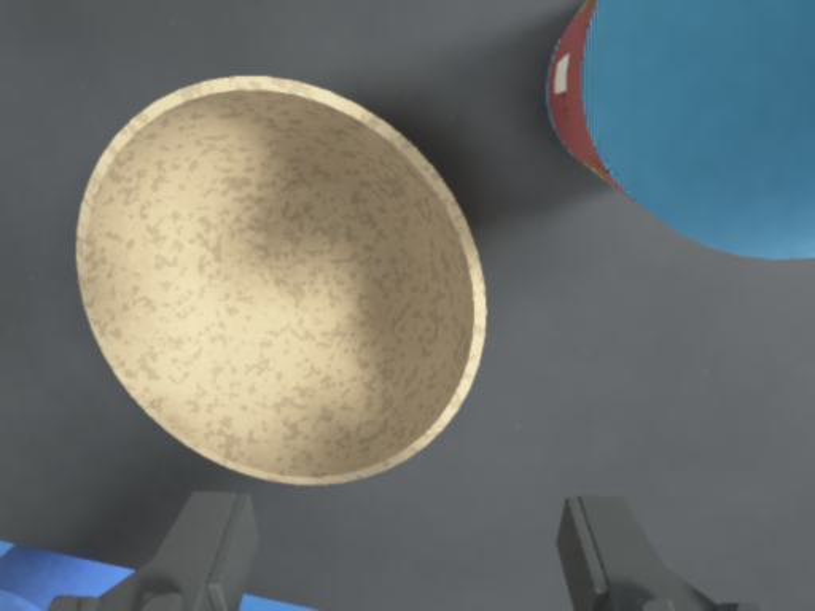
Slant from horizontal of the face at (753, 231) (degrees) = 60
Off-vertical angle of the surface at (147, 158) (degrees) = 15
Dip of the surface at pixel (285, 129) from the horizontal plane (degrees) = 60
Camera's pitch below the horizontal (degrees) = 67
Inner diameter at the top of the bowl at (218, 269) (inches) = 5.1
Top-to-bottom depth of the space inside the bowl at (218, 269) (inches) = 2.5
